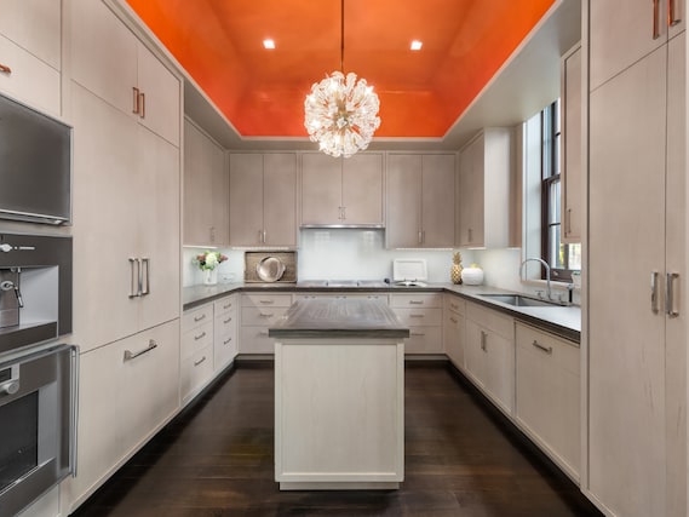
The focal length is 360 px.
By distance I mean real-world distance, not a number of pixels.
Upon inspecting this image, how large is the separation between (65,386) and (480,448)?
7.78 feet

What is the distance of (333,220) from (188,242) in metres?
1.76

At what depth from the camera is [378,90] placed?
439 cm

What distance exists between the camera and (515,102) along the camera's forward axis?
10.2 feet

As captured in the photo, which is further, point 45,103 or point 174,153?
point 174,153

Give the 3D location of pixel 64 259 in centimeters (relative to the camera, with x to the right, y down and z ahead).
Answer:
(-121, 1, 157)

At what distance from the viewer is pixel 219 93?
376 cm

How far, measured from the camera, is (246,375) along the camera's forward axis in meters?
3.84

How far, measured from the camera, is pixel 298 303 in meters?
2.74

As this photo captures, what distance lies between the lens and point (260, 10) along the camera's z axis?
305 cm

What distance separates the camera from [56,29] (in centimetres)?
155

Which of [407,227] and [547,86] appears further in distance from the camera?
[407,227]

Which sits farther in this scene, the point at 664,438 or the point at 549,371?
the point at 549,371

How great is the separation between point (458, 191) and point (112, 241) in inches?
148

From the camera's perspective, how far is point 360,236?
483cm

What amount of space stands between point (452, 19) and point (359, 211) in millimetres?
2172

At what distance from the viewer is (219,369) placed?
366 centimetres

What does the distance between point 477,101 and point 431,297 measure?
6.95ft

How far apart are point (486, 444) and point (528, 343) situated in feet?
2.48

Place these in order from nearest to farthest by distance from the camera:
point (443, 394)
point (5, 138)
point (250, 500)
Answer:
1. point (5, 138)
2. point (250, 500)
3. point (443, 394)

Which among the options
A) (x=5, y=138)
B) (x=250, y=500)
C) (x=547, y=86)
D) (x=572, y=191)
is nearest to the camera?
(x=5, y=138)

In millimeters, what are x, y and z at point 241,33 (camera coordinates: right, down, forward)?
(-954, -2088, 3354)

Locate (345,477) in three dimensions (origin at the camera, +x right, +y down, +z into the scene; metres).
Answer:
(0.01, 1.14, 1.88)
